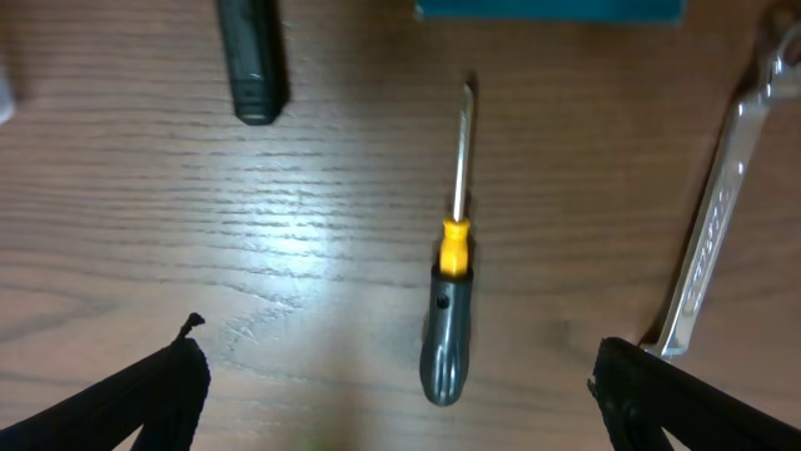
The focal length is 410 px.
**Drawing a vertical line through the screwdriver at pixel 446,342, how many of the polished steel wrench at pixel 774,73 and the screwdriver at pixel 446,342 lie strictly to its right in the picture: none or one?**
one

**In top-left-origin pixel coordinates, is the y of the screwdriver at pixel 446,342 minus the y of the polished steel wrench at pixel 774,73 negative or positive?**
positive

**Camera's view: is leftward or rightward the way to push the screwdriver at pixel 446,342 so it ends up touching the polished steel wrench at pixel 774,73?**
rightward

